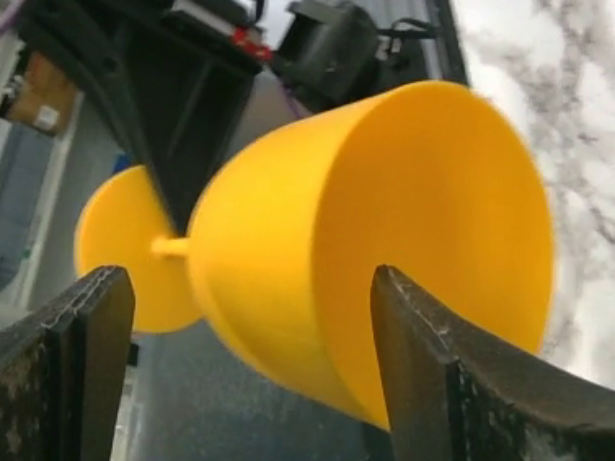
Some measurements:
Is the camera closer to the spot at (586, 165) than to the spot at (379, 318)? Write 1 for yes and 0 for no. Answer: 0
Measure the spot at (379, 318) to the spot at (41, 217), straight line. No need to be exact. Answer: About 2275 millimeters.
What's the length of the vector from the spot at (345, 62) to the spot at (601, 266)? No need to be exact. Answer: About 241 millimeters.
